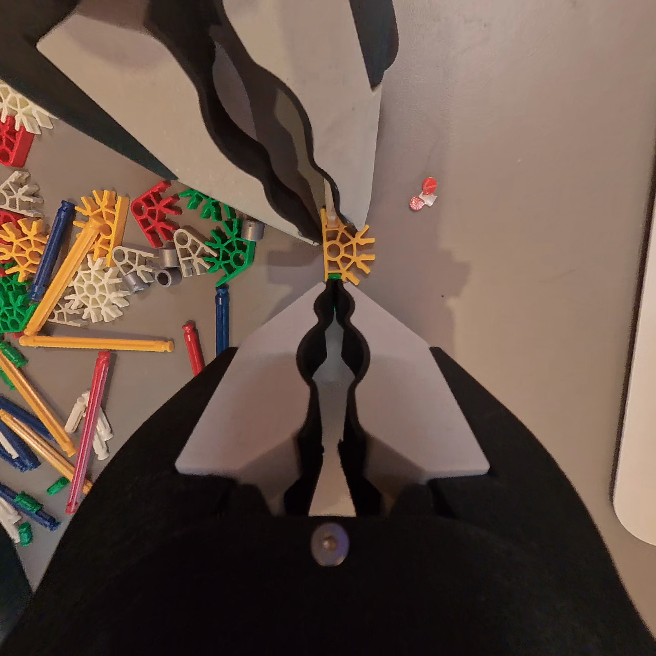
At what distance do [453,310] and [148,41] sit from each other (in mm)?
141

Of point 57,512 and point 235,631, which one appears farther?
point 57,512

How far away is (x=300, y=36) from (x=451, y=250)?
102mm

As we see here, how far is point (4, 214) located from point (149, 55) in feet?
0.546

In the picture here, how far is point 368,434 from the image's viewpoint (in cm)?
7.1

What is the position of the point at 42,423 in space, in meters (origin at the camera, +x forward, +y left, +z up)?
(0.221, 0.186, -0.062)

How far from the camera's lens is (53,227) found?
169mm

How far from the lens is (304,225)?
132 mm

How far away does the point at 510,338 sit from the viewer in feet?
0.503

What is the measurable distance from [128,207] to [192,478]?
15.8 cm

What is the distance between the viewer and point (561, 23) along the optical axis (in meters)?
0.115

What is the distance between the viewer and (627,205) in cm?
12.9

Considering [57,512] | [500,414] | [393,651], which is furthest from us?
[57,512]

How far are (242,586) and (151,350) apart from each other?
16.4 cm

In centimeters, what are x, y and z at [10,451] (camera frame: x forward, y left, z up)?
(23.1, 21.6, -8.3)

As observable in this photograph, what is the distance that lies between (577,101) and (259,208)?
0.128m

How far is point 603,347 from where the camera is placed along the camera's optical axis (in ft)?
0.481

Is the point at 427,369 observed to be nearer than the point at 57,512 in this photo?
Yes

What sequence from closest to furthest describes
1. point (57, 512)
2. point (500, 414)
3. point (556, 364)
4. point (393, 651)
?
1. point (393, 651)
2. point (500, 414)
3. point (556, 364)
4. point (57, 512)

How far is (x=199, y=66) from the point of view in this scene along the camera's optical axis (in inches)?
3.15

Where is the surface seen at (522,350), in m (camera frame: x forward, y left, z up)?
(0.154, -0.092, -0.010)

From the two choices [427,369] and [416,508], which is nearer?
[416,508]

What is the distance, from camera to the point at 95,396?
0.650 feet
